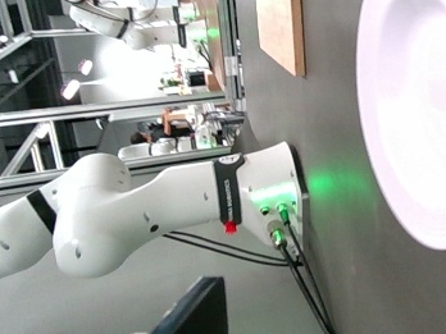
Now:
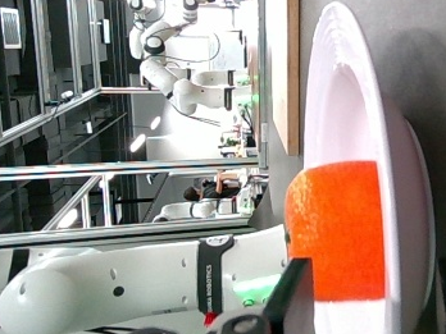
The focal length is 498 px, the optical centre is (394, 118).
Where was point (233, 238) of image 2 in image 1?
[243, 156]
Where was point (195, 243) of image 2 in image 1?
[209, 163]
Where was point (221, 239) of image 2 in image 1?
[232, 158]
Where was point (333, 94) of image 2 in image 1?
[393, 11]
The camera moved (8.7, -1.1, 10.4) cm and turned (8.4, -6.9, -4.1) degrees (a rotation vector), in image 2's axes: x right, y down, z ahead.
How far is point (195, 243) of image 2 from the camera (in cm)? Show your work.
Match in image 1: (209, 163)
Lens distortion: small
Without the rotation = (209, 163) rotated by (-8.4, 6.9, 4.1) degrees = (266, 224)
Parallax in x = 266 − 195 = 71 px
Pixels from centre = 266 − 394 = -128 px
Depth = (focal length × move right − pixels from centre × move ahead) ÷ parallax = (498 × 8.7 − (-128) × 10.4) ÷ 71 = (4332.6 − (-1331.2)) ÷ 71 = 5663.8 ÷ 71 = 79.8 cm
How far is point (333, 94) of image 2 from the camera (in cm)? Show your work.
Match in image 1: (393, 11)
Lens distortion: small
Without the rotation = (393, 11) rotated by (-8.4, 6.9, 4.1) degrees = (458, 87)
Parallax in x = 458 − 333 = 125 px
Pixels from centre = 458 − 394 = 64 px
Depth = (focal length × move right − pixels from centre × move ahead) ÷ parallax = (498 × 8.7 − 64 × 10.4) ÷ 125 = (4332.6 − 665.6) ÷ 125 = 3667 ÷ 125 = 29.3 cm
